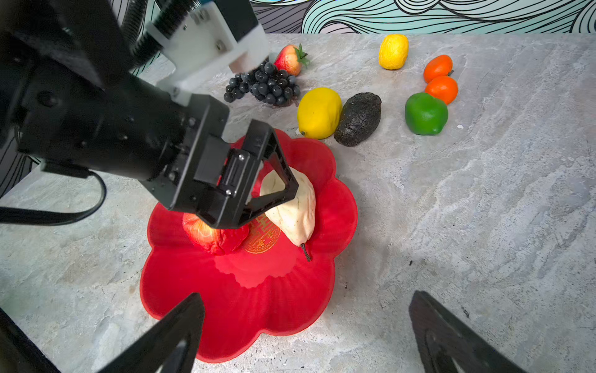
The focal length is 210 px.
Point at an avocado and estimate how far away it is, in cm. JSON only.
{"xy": [358, 119], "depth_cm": 29.5}
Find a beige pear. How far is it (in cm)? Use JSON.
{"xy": [296, 210], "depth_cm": 22.8}
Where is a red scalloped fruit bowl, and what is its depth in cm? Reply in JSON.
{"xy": [258, 307], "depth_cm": 22.6}
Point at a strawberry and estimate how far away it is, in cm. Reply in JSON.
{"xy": [290, 60], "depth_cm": 41.3}
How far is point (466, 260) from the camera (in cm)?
22.4
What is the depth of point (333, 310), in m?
0.22
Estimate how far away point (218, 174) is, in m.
0.13
